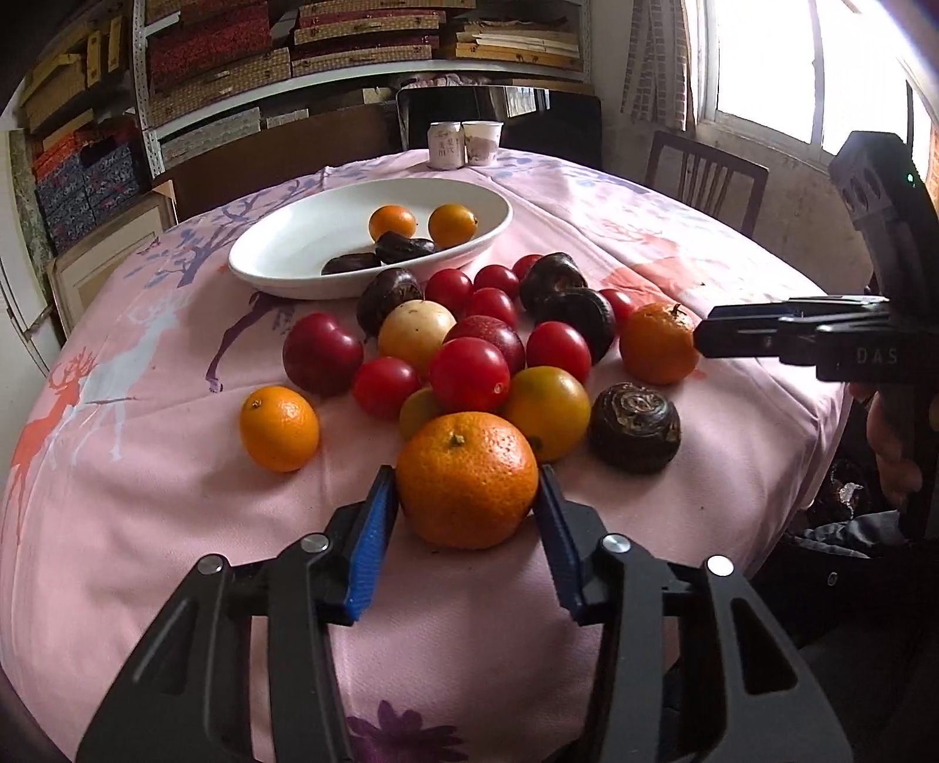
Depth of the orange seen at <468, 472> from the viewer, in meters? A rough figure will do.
0.10 meters
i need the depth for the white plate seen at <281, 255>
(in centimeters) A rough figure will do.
30 centimeters
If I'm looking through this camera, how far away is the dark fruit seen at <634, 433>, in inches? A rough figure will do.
5 inches
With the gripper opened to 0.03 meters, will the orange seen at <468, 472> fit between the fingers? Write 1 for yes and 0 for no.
0
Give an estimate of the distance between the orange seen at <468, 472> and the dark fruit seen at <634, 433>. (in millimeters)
68 millimeters
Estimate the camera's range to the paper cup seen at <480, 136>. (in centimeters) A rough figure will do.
53 centimeters
